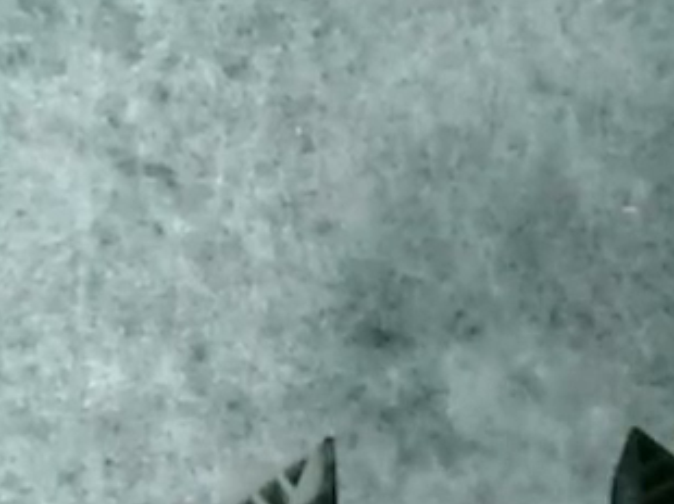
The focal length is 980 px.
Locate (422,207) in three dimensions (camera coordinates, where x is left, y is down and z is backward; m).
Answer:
(-0.011, -0.006, -0.122)

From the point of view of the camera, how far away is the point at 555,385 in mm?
122

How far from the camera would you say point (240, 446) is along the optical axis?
12.8 centimetres

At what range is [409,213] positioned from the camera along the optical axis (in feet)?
0.402

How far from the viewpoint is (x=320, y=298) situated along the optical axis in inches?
4.93

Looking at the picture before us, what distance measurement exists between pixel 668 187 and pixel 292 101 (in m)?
0.047

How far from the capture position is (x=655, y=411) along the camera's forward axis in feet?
0.396

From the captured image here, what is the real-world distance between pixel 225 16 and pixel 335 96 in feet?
0.053

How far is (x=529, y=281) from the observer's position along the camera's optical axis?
122 millimetres

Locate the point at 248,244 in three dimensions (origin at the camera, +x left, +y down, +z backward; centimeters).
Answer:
(1.1, -0.1, -12.6)

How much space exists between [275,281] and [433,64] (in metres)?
0.033

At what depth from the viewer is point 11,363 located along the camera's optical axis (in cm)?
13.1

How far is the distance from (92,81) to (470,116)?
0.046m

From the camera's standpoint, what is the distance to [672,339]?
0.120 meters

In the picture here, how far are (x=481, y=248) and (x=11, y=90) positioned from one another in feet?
0.199

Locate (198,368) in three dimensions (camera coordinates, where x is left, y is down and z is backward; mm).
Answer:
(18, 15, -128)

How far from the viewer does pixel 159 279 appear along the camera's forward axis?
128 millimetres
